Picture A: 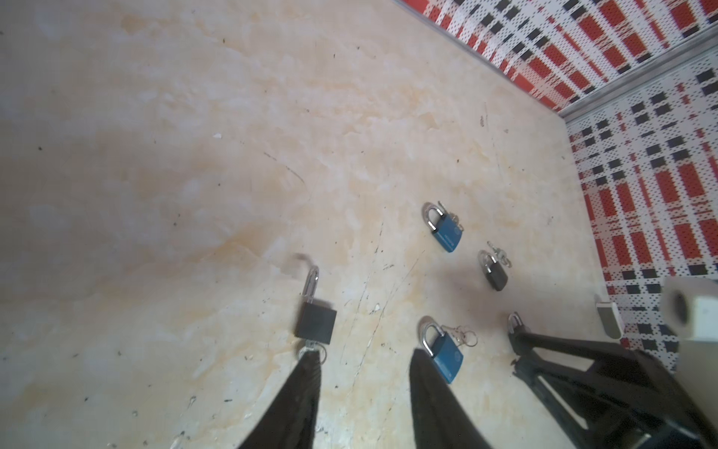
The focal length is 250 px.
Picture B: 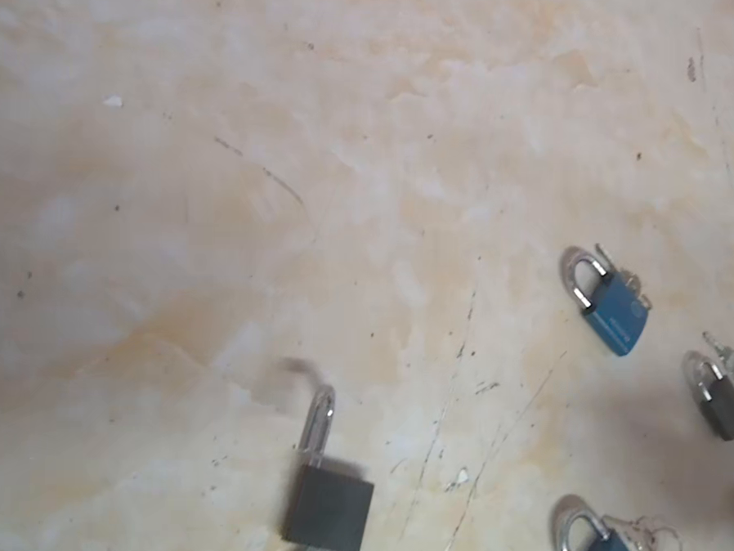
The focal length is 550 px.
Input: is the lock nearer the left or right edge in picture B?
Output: right
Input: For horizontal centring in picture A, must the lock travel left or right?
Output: left
